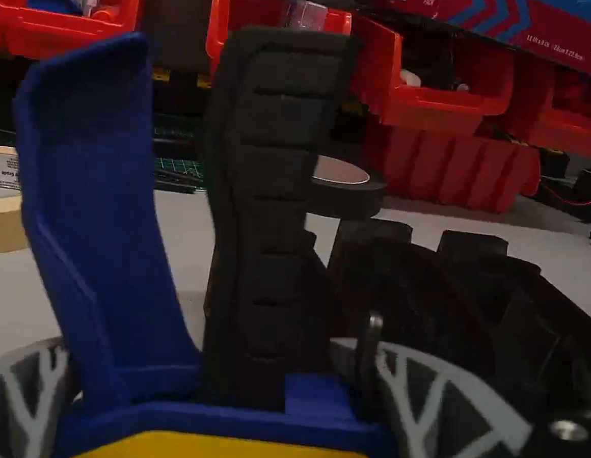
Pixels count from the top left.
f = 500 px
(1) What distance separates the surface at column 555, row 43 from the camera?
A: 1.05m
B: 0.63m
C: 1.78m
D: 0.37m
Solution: D
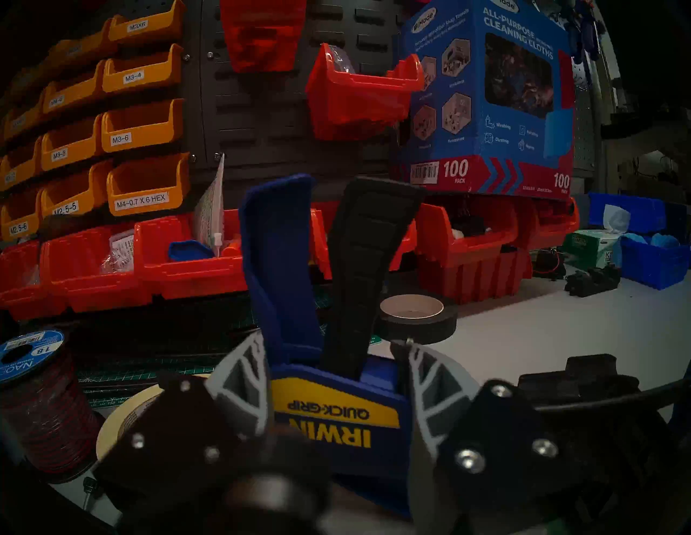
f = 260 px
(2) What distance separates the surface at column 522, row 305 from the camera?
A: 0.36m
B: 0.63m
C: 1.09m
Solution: A
